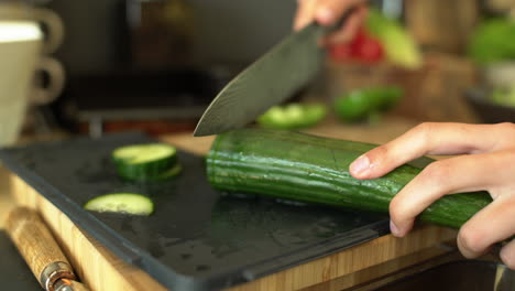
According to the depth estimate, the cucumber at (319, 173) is 56.2 cm from the camera.
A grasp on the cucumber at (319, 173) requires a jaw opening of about 4.5 cm.
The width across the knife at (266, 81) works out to 3.7 cm.
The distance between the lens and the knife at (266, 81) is 64.6 cm.
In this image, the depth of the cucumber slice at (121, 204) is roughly 56.5 cm.
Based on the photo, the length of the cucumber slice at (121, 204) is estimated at 4.6 cm.
